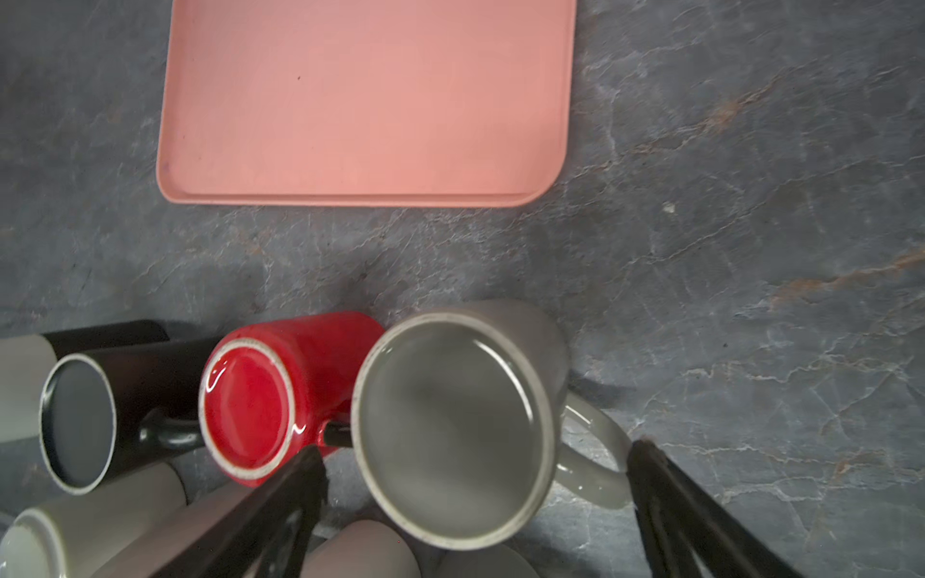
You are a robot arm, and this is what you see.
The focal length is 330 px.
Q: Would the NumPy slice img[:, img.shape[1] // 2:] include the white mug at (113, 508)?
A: no
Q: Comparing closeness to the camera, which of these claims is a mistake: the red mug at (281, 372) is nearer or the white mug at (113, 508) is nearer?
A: the white mug is nearer
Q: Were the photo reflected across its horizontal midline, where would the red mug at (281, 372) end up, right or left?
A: left
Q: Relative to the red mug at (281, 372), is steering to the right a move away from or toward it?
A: away from
